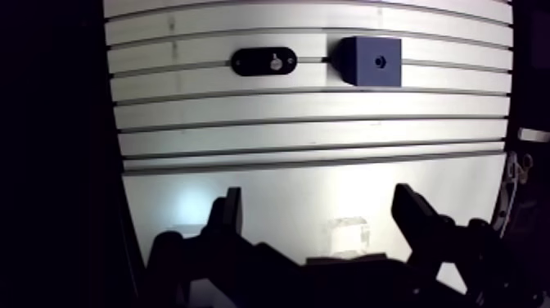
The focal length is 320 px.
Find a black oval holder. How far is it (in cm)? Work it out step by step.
Position in the image: (245, 62)
Endpoints: (229, 61), (297, 61)
Span in the image = 297 - 229 = 68 px
Physical span: about 10.7 cm
Distance from the camera = focal length * physical span / span in the image = 320 * 10.7 / 68 = 50.4 cm
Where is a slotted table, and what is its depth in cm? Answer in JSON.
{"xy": [311, 131], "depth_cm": 52.9}
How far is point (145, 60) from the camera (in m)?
0.48
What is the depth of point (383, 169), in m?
0.55
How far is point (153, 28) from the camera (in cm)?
46.3
